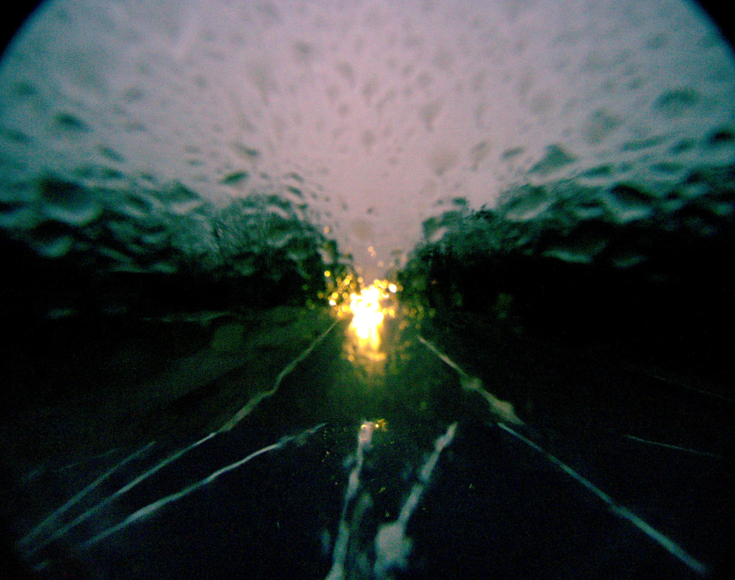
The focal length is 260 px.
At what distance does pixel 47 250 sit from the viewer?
35.2 meters

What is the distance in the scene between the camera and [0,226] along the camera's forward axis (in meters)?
39.9

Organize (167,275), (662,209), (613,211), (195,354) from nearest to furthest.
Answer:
(195,354), (662,209), (613,211), (167,275)

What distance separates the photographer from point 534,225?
26.2m

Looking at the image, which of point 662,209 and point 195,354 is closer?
point 195,354

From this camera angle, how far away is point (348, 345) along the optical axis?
319 inches

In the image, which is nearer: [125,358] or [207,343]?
[125,358]

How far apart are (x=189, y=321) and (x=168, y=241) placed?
27236 millimetres

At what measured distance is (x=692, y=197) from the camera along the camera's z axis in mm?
17723

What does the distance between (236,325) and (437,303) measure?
3199 cm

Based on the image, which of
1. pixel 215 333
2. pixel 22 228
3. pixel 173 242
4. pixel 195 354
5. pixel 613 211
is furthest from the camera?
pixel 22 228

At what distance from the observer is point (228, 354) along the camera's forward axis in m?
7.86

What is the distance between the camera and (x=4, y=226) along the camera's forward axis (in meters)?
38.8

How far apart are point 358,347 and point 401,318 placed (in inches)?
321

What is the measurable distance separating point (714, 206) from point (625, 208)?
6.41 metres

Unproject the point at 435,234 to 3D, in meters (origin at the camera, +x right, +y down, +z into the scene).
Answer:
(11.22, -9.73, 43.14)

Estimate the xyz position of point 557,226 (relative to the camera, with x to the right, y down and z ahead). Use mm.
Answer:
(16342, -5735, 22425)

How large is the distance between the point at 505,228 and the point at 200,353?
3261 centimetres

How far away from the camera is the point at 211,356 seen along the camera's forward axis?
25.3 ft

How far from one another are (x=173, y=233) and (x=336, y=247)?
31.7 meters

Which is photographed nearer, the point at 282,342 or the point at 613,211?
the point at 282,342

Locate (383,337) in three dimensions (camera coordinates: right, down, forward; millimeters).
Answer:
(547, 1624, 9429)

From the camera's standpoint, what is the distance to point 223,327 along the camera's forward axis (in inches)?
578
